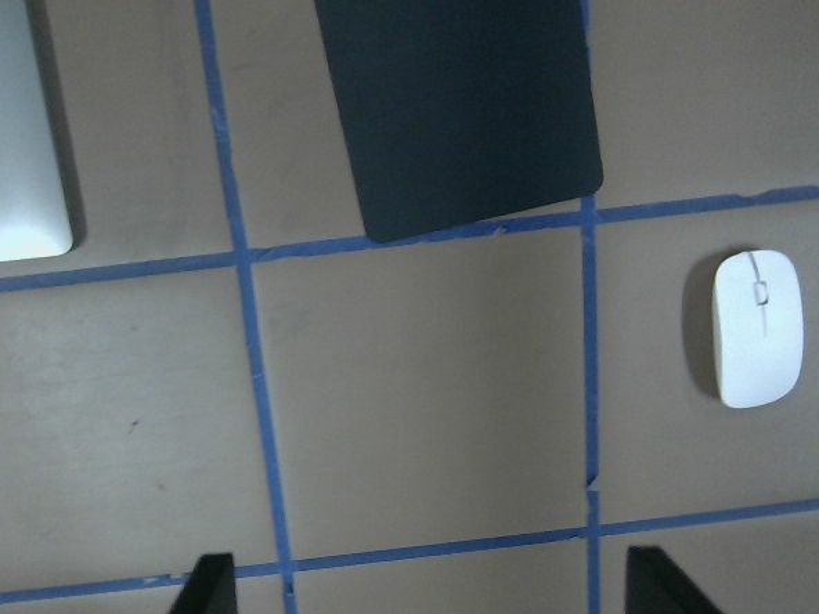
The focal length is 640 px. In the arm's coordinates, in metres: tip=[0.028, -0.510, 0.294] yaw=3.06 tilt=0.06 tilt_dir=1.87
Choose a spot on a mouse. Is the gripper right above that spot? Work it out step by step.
Mouse: pixel (756, 298)
Going straight down, the gripper lands at: (386, 341)
Error right in the image ≈ 0.252 m
Error up in the image ≈ 0.028 m
Image right, in the arm's axes = (cos(yaw), sin(yaw)) = (cos(3.06), sin(3.06)) = (-0.997, 0.082)
Image up, in the arm's axes = (-sin(yaw), cos(yaw)) = (-0.082, -0.997)
Move = error right × image right + error up × image up = 0.252 × (-0.997, 0.082) + 0.028 × (-0.082, -0.997) = (-0.254, -0.007) m
Goal = tip + move = (0.028, -0.510) + (-0.254, -0.007) = (-0.226, -0.517) m
Distance to move = √((-0.254)² + (-0.007)²) = 0.254 m
Lined up (within 0.02 m)? 0.254 ≥ 0.02, so no
